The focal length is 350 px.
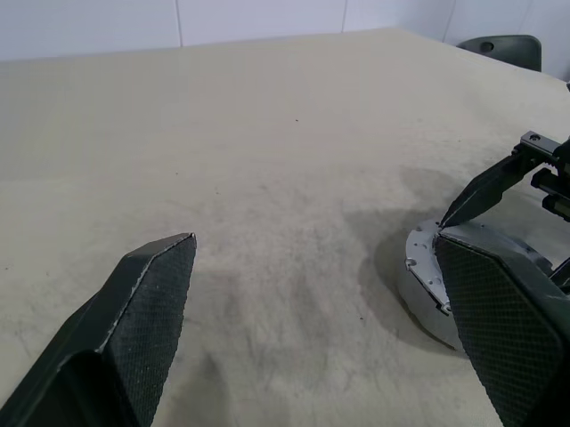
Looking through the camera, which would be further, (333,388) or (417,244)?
(417,244)

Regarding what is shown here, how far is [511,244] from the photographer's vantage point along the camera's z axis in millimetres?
214

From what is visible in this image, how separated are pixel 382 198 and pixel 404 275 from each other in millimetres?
107

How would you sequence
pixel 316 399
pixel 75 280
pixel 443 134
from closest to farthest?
pixel 316 399
pixel 75 280
pixel 443 134

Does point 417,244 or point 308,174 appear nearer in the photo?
point 417,244

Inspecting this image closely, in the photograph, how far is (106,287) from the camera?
67 mm

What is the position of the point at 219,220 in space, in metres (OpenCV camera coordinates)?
(-0.053, 0.003, 0.272)

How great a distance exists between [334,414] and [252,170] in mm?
222

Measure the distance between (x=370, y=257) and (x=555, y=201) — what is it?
12.5 centimetres

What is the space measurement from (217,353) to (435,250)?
0.134m

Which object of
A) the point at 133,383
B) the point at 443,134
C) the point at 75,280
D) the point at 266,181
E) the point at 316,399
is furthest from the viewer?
the point at 443,134

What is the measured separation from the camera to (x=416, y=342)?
19.9 cm

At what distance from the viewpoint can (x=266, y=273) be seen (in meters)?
0.234

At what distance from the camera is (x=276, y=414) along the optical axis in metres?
0.166

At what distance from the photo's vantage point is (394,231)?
27.3 centimetres

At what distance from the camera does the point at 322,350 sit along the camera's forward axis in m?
0.192

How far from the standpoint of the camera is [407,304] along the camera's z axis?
0.698ft

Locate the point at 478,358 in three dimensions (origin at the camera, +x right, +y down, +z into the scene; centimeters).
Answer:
(4.5, 3.3, 8.0)

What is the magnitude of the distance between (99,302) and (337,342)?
0.517 ft

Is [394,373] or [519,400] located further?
[394,373]

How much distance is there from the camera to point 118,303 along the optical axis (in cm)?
6.3

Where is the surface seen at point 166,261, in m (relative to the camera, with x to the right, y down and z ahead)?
(-0.028, 0.011, 0.081)

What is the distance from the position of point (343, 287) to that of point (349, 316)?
0.022 meters
